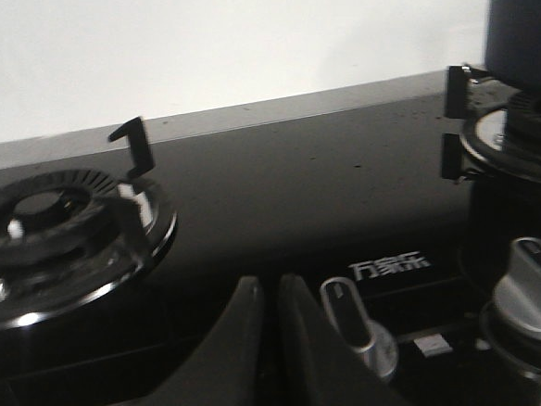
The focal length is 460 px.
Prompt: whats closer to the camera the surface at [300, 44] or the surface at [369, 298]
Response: surface at [369, 298]

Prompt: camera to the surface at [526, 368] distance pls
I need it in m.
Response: 0.214

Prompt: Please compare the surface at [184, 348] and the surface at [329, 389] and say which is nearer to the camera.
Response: surface at [329, 389]

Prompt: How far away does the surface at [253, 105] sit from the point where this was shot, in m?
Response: 0.590

